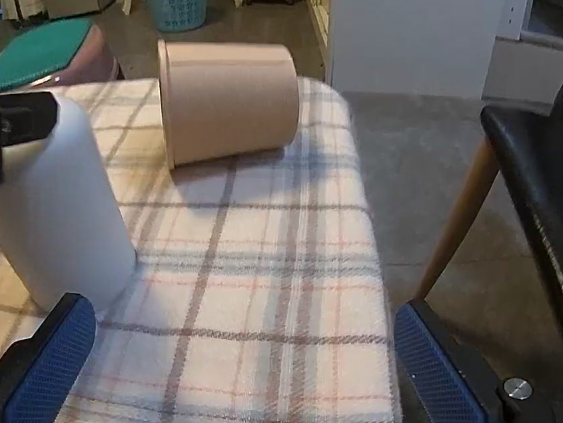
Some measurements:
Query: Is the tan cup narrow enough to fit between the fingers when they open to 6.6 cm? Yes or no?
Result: No
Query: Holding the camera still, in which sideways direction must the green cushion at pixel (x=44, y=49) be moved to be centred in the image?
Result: Right
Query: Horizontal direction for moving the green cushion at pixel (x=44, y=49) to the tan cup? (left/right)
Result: Right
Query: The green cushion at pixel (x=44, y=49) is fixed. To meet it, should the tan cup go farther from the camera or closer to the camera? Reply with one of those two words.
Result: Farther
